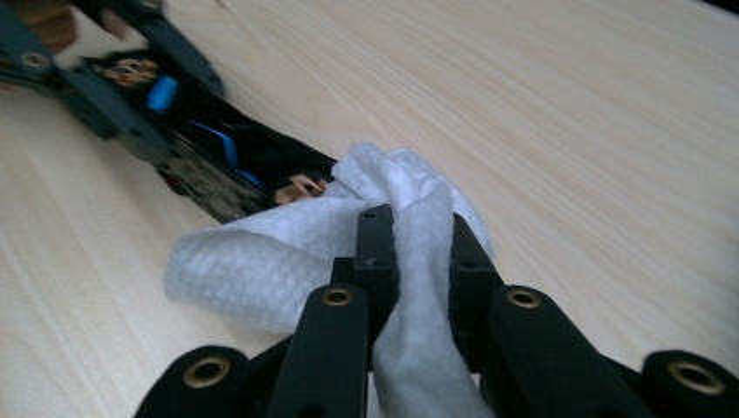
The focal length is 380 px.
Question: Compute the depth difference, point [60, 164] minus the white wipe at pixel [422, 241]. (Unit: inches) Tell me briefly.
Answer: It's 4.3 inches farther away.

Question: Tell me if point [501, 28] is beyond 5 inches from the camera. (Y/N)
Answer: Y

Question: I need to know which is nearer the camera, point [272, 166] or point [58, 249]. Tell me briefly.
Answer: Going with point [272, 166].

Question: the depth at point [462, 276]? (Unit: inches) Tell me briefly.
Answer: I'd say 3.0 inches.

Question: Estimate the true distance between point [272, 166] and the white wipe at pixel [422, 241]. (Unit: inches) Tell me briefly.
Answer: I'd say 2.7 inches.

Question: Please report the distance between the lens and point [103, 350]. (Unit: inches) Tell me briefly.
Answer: Around 5.8 inches.

